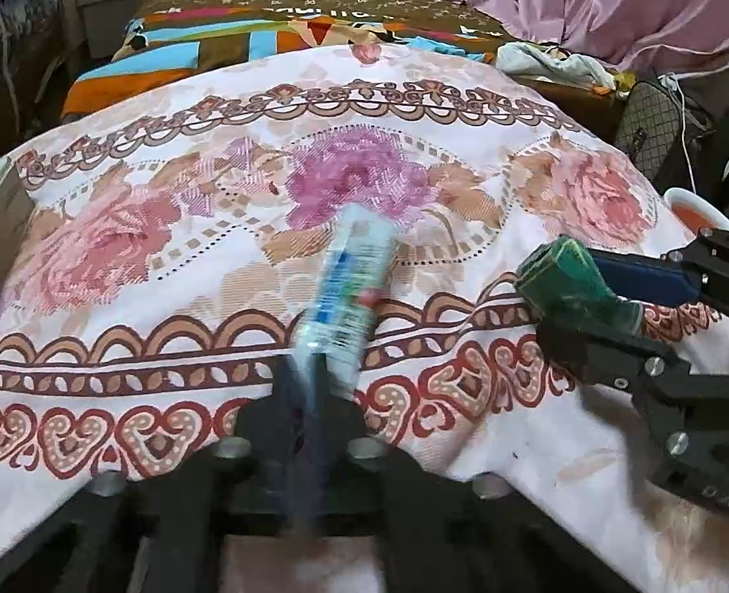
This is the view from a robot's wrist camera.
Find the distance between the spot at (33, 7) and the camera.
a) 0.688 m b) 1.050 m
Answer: a
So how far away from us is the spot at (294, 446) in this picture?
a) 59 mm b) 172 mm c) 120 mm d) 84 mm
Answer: d
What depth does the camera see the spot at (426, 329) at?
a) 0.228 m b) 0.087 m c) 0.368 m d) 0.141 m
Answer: d
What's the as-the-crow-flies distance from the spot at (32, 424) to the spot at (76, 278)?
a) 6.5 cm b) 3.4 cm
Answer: a
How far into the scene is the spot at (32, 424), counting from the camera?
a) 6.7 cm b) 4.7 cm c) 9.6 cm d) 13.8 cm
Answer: c
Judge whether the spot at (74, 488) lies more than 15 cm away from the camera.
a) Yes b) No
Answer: b
